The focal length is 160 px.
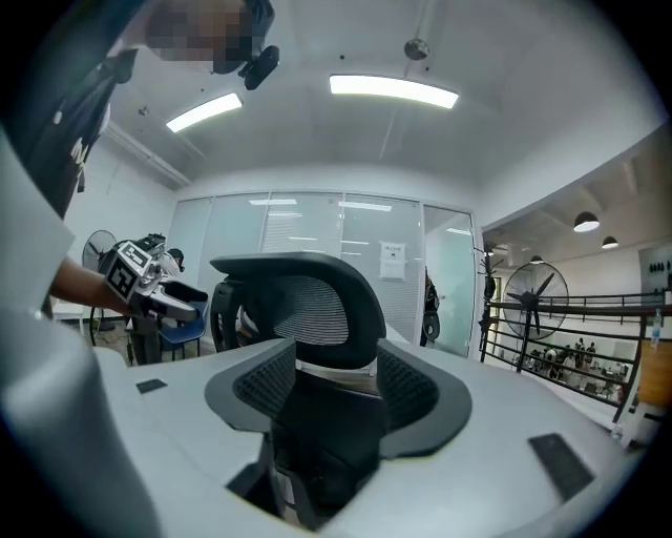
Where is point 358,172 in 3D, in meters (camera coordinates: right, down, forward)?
(0.289, -1.264, 1.951)

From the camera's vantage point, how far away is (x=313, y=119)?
1.885 metres

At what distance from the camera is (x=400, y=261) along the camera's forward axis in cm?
185.7

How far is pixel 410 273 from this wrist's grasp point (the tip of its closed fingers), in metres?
1.956

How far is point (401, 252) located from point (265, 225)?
176.2 cm

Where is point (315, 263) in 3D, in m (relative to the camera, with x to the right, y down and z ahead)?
(-0.021, -0.003, 0.154)

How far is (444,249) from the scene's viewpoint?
73.62 inches

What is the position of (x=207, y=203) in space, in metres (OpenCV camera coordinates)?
(-2.030, -0.988, 1.978)

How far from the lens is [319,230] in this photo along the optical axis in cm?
190.0

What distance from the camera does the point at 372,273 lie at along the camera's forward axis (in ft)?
6.064

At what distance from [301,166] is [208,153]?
202.6cm

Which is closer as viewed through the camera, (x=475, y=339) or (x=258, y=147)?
(x=475, y=339)

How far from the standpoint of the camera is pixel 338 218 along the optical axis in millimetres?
1909

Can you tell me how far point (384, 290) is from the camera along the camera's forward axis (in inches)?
72.00

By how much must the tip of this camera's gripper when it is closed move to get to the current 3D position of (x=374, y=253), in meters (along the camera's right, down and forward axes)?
(0.453, -0.205, 1.761)

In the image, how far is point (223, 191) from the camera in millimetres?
1995

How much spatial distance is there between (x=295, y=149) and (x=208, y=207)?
5.252 ft

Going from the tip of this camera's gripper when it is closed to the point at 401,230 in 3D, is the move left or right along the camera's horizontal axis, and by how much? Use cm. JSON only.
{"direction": "right", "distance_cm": 81.6}

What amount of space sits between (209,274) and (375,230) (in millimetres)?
2322

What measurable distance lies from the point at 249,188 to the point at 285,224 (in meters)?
0.850

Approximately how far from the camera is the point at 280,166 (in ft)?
6.576

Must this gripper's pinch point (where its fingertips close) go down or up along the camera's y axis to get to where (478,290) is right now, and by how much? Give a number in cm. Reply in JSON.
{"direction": "down", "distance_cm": 27.0}

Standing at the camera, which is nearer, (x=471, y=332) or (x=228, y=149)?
(x=471, y=332)

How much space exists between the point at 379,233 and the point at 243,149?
8.528 feet
